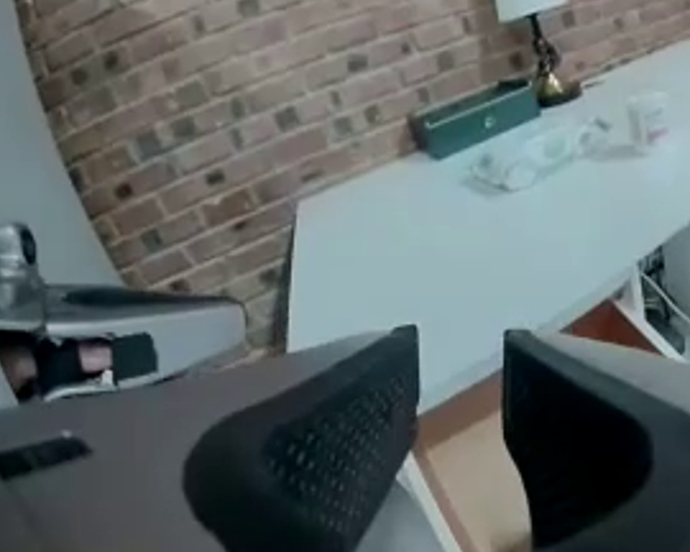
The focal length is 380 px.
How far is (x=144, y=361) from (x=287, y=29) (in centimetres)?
74.3

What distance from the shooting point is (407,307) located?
1.277 feet

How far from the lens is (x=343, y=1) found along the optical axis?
688 mm

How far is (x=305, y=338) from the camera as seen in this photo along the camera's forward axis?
41.9 cm

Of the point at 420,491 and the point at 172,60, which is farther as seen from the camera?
the point at 172,60

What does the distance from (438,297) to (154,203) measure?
70.2 cm

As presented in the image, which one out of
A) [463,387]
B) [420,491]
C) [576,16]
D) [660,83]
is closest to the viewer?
[463,387]

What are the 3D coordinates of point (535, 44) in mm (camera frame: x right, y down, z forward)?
(420, -510, 692)

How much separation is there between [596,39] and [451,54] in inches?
18.33

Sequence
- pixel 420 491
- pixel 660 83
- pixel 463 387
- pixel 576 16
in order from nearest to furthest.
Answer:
pixel 463 387 < pixel 420 491 < pixel 660 83 < pixel 576 16

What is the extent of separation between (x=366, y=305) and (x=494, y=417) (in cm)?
24.5

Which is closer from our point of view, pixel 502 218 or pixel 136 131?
pixel 502 218

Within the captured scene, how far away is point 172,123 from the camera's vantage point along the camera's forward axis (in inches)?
30.49

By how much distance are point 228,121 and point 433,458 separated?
0.707 m

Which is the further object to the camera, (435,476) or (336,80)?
(336,80)

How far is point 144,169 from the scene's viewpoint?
2.662 ft

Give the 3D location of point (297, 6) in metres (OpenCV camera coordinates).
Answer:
(-0.130, -0.537, 0.687)

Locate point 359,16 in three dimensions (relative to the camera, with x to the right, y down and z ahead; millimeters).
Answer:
(3, -538, 705)

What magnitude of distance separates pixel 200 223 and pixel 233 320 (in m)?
0.703

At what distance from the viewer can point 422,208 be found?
0.568 m

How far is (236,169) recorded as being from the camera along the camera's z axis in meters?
0.830

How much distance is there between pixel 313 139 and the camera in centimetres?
81.6

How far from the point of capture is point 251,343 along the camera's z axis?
101.9cm
